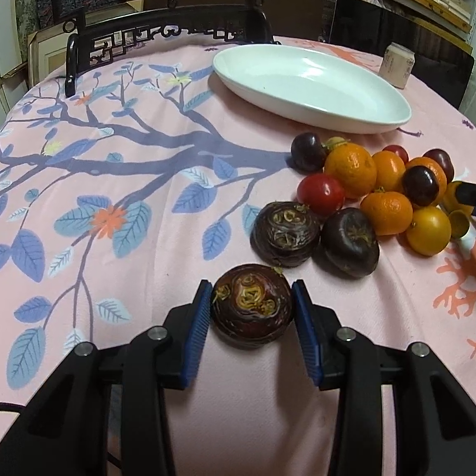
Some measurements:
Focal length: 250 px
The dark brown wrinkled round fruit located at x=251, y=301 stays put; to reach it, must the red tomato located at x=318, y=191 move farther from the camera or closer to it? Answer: closer
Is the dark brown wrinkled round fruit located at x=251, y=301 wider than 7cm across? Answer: no
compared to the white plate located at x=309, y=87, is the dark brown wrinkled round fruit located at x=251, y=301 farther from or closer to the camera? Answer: closer
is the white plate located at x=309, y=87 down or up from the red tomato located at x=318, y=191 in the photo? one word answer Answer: up
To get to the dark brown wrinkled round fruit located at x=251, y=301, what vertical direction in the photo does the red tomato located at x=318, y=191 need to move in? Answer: down
